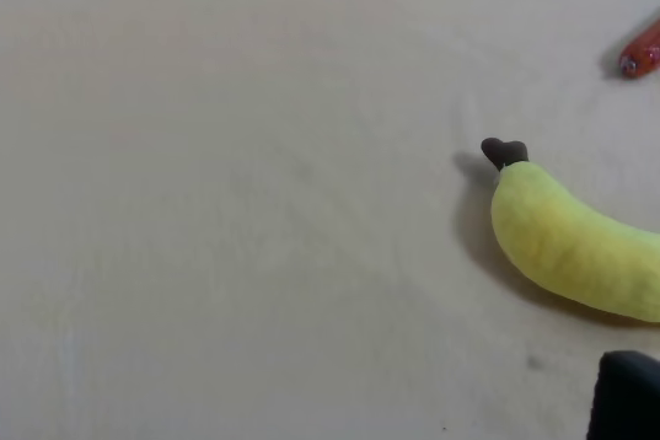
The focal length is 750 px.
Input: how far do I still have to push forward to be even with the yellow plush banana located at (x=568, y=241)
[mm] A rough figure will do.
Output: Roughly 260 millimeters.
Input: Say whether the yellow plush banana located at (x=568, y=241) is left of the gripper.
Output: No.
